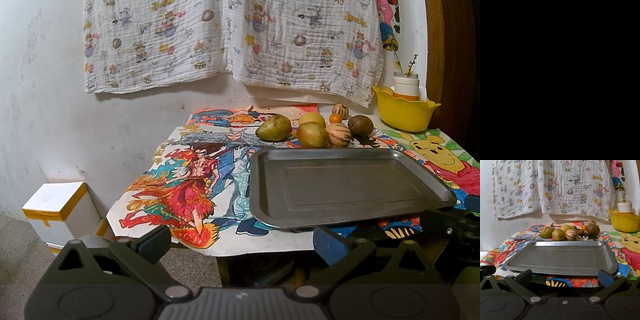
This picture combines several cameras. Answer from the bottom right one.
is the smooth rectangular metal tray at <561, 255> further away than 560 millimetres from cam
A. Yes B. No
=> B
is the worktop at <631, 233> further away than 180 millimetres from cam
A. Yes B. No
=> A
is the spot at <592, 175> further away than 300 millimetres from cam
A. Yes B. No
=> A
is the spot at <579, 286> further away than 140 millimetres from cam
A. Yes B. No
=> A
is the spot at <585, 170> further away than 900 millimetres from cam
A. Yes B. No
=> B
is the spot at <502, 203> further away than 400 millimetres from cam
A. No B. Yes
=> B
